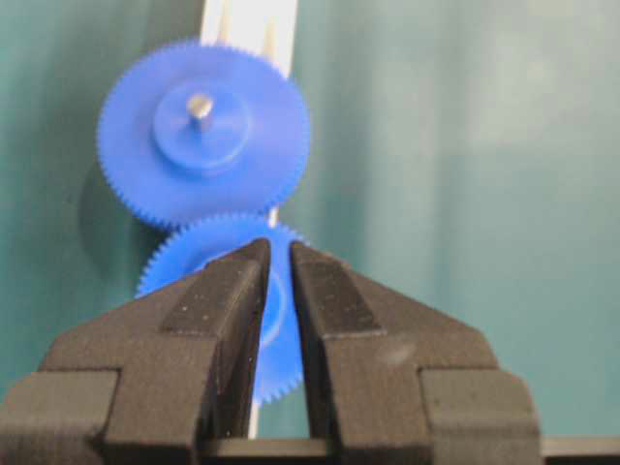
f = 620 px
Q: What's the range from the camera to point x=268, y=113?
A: 34.5 cm.
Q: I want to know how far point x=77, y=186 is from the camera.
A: 39.5 cm.
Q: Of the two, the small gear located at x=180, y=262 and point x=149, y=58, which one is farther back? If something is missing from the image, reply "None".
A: Point x=149, y=58.
